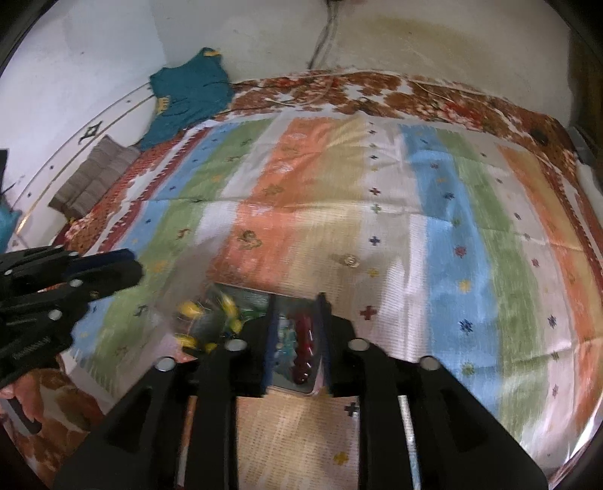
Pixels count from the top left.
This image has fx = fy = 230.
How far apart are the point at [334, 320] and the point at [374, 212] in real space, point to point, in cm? 28.8 cm
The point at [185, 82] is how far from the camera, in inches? 30.6 in
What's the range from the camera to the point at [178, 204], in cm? 43.8 cm
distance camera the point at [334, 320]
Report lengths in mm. 96 mm
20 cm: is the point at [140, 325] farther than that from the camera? yes
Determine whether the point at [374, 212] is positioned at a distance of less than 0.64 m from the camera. yes
